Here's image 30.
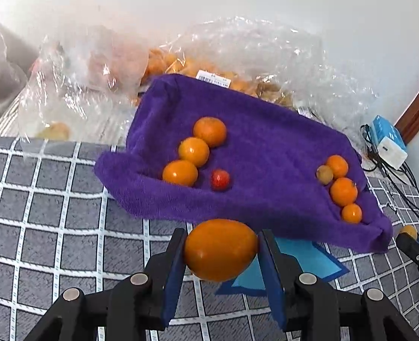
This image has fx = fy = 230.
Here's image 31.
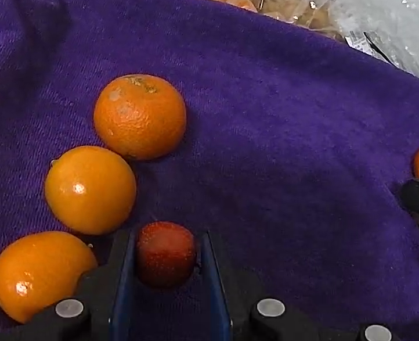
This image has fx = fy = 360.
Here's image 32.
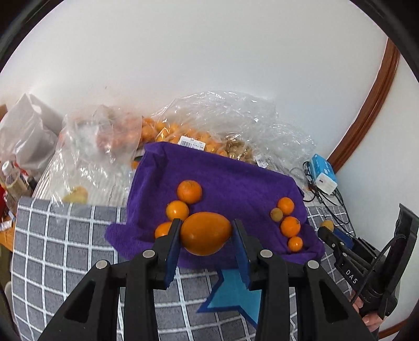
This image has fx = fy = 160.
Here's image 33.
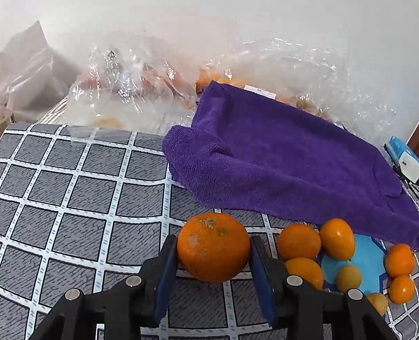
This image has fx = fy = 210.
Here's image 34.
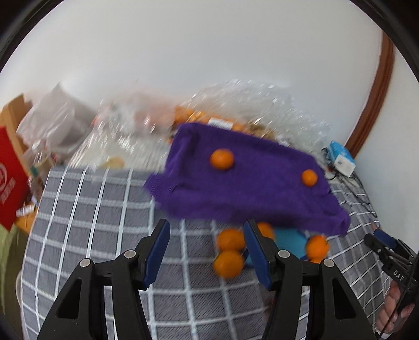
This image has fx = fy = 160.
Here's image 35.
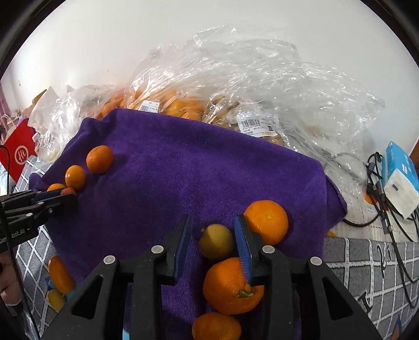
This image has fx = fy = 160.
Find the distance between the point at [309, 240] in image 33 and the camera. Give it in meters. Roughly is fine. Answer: Roughly 0.13 m.
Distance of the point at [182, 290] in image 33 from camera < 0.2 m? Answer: yes
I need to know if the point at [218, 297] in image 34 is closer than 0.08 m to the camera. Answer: no
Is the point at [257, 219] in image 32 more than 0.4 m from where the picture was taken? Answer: no
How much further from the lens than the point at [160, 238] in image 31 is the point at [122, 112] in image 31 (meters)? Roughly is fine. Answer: Roughly 0.03 m farther from the camera.
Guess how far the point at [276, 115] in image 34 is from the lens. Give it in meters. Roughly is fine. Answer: Maybe 0.40 m.
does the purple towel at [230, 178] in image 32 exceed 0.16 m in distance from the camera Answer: yes
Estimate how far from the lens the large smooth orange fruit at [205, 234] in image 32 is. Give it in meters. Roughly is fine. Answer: The large smooth orange fruit at [205, 234] in image 32 sits about 0.10 m away.
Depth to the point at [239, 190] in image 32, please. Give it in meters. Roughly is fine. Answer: Maybe 0.33 m.
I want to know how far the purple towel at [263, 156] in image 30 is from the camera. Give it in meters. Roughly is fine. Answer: 0.31 m from the camera.
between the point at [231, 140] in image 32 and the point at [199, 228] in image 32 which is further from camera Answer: The point at [231, 140] in image 32 is the more distant one.
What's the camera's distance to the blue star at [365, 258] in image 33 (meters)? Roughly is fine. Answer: Roughly 0.16 m.
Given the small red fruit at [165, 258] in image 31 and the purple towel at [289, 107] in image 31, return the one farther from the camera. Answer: The purple towel sits farther back.
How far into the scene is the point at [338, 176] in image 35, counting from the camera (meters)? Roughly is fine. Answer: Close to 0.17 m.
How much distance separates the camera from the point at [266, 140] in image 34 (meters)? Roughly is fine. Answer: Roughly 0.35 m from the viewpoint.
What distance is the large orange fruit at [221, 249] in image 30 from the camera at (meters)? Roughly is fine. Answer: Roughly 0.10 m from the viewpoint.
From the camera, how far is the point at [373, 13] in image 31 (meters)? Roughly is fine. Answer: Around 0.27 m.
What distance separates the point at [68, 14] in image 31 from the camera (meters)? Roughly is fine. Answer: Estimated at 0.18 m.
